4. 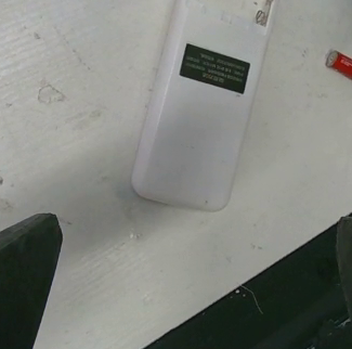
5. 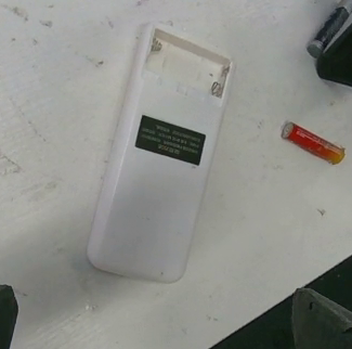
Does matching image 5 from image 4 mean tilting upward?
Yes.
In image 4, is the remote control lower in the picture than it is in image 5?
No.
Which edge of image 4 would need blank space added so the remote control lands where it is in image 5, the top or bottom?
Top.
